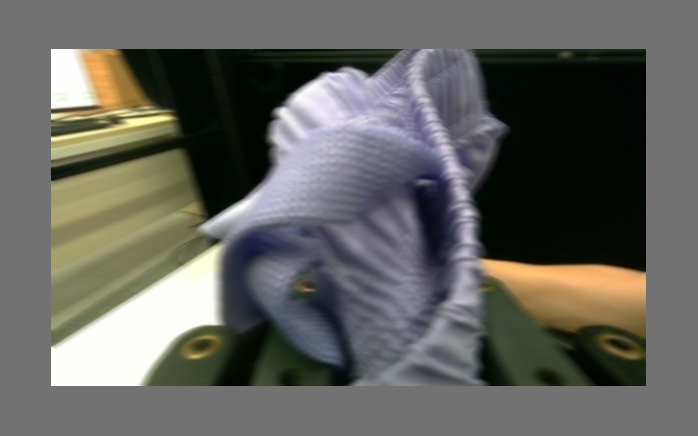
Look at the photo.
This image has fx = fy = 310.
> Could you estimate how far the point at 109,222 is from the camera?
About 1.36 meters
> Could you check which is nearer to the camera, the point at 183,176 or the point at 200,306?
The point at 200,306
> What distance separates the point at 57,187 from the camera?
About 1.19 meters
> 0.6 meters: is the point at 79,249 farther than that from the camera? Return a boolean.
True
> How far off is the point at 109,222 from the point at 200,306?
About 1.23 meters
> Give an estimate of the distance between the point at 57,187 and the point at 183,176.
About 0.52 meters
